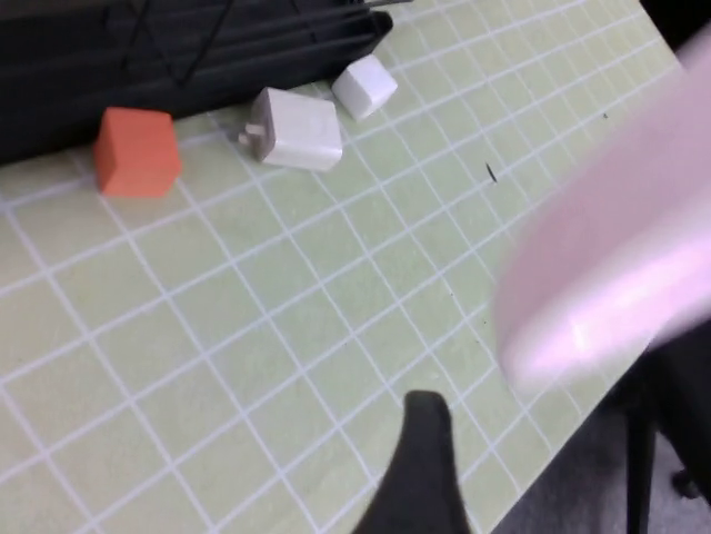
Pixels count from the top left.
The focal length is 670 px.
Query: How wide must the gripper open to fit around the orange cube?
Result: 4.8 cm
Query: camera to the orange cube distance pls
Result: 36.8 cm
